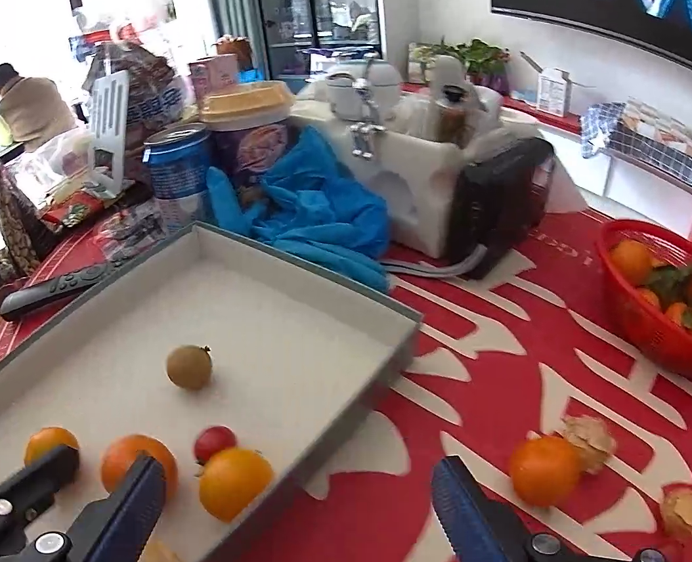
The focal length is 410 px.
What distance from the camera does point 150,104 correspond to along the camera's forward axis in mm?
424

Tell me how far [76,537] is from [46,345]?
23.5cm

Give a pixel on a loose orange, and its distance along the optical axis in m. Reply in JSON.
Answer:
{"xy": [545, 470], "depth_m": 0.151}

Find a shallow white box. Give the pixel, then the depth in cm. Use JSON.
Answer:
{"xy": [294, 290], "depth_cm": 28.3}

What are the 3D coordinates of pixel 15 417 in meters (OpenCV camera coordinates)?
(-0.230, 0.085, 0.201)

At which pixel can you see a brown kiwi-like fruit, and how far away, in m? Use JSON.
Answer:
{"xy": [189, 367], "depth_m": 0.212}

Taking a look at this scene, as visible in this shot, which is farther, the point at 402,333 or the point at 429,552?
the point at 402,333

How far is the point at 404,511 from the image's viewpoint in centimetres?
16.7

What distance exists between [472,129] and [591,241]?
0.190m

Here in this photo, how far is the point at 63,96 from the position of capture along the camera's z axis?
5.083ft

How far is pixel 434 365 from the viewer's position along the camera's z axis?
0.791ft

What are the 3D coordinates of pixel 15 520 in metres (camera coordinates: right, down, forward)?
(-0.108, 0.074, 0.081)

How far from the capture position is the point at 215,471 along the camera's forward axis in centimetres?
15.1

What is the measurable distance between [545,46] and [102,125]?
5.921 feet

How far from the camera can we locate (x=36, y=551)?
0.047 metres

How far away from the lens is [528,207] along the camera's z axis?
1.082 ft

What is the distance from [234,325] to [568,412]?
8.87 inches

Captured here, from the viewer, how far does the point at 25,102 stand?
54.13 inches

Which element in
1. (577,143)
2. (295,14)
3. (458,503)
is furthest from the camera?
(295,14)

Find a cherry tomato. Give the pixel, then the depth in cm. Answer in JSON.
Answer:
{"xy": [214, 442], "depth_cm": 17.4}

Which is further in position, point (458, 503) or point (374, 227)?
point (374, 227)
